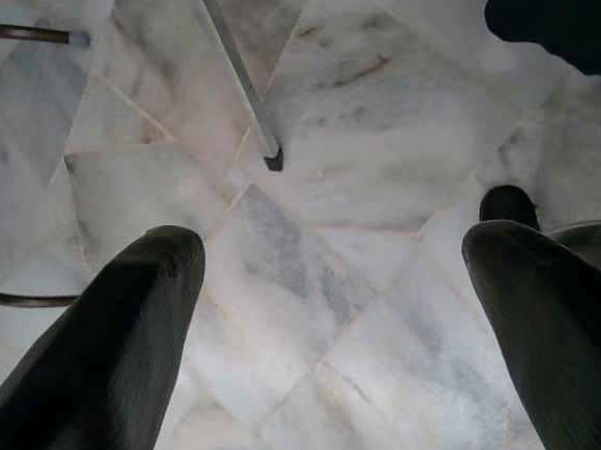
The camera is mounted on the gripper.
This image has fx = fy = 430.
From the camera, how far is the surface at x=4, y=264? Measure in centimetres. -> 87.7
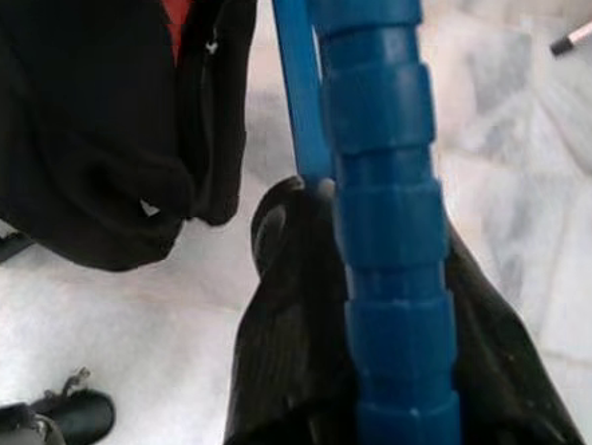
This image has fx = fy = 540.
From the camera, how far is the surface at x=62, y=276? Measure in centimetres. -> 69.4
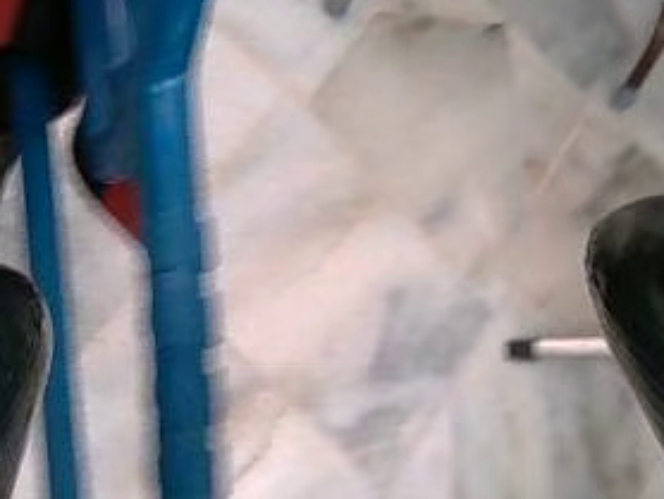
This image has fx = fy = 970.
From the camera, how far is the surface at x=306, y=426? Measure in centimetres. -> 96.6
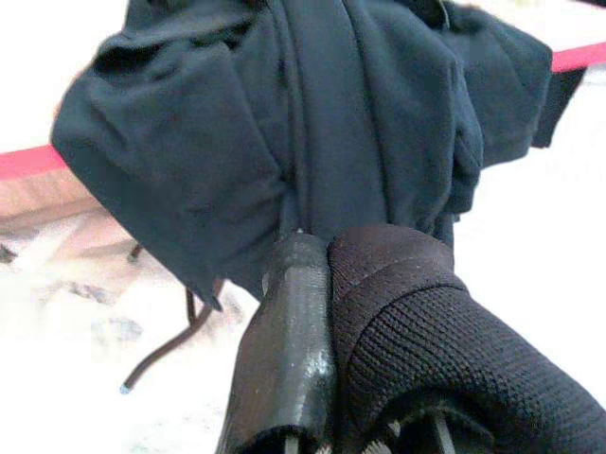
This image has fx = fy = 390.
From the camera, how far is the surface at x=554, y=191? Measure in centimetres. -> 109.1
